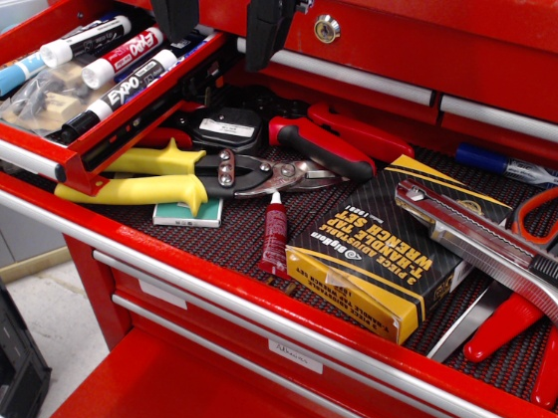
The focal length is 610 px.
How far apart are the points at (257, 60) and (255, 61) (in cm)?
0.2
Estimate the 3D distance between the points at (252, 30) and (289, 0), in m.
0.024
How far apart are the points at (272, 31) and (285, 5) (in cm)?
1.4
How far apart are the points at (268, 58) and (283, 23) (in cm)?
2.2
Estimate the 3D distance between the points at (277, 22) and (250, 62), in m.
0.030
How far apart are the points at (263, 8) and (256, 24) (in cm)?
1.0
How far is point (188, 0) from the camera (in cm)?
33.6
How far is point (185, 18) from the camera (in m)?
0.341
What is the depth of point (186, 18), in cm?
34.2
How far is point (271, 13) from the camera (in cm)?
28.7
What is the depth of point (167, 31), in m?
0.329
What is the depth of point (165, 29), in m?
0.326
